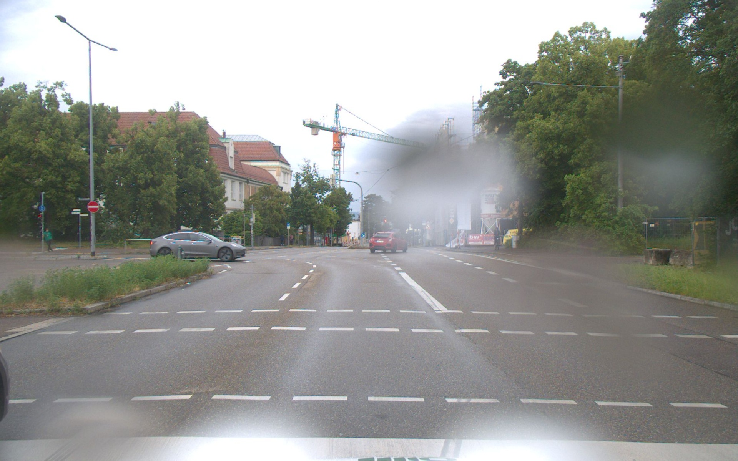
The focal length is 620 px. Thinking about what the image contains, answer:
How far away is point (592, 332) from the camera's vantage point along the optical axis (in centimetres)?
960

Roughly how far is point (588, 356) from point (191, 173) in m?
56.1

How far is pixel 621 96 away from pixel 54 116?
44.6 m

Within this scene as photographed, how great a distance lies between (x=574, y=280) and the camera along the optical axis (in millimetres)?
20053

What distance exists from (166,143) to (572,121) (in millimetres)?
34095

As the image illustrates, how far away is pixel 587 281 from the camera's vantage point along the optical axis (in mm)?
20019

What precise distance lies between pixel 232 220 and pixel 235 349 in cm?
6410

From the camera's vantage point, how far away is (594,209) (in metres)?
36.9

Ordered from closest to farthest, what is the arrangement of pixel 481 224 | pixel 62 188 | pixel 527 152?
pixel 527 152 → pixel 62 188 → pixel 481 224

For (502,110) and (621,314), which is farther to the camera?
(502,110)

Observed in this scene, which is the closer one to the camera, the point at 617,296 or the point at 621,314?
the point at 621,314

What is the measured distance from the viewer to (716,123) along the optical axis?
17.9 meters

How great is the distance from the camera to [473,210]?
78.6 metres

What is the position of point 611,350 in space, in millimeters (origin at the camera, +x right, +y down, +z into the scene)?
(3124, 1565, 8205)

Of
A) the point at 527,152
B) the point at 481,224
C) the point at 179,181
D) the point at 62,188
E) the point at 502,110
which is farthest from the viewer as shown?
the point at 481,224

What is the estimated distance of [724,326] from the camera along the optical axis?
10492 millimetres

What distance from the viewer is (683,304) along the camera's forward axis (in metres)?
13.8

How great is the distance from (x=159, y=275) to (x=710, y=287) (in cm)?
1373

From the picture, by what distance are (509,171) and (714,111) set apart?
23.9m

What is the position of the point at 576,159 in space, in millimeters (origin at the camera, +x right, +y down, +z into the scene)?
(12613, -4021, 38818)

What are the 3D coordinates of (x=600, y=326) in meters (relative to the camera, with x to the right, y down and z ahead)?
(3.75, 1.58, 10.30)

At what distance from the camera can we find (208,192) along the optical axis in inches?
2440

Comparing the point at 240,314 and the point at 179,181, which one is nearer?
the point at 240,314
